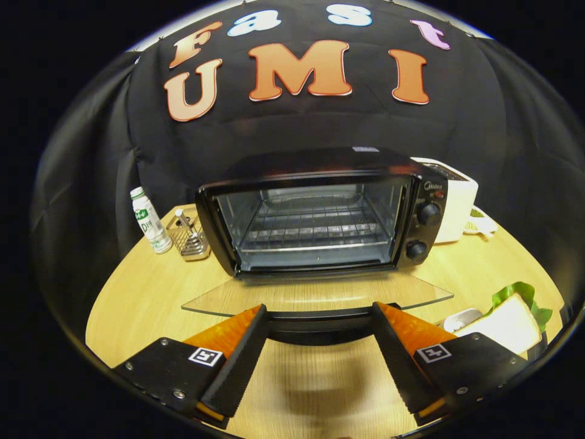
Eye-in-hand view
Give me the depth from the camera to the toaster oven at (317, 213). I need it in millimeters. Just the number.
404
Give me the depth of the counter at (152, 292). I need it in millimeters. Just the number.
285
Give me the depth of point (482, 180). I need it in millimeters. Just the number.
567
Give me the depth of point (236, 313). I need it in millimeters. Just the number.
249
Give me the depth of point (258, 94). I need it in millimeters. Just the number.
543
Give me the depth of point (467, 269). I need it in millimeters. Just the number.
255
